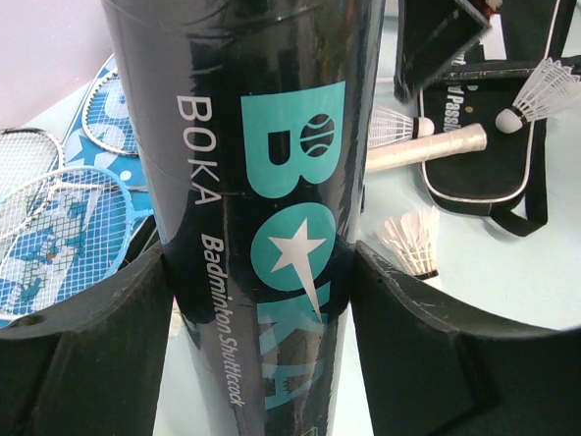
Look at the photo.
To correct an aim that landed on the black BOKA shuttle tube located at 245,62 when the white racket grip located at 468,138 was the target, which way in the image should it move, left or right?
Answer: Right.
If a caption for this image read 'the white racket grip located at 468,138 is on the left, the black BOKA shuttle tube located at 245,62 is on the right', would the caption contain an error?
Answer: Yes.
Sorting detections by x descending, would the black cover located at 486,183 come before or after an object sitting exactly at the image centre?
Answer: Before.
